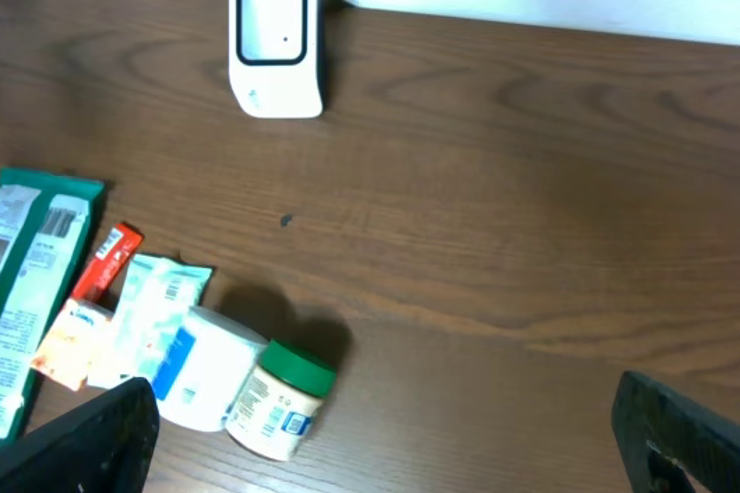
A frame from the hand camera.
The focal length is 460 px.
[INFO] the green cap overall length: 62 mm
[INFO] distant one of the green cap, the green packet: The green packet
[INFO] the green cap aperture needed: 29 mm
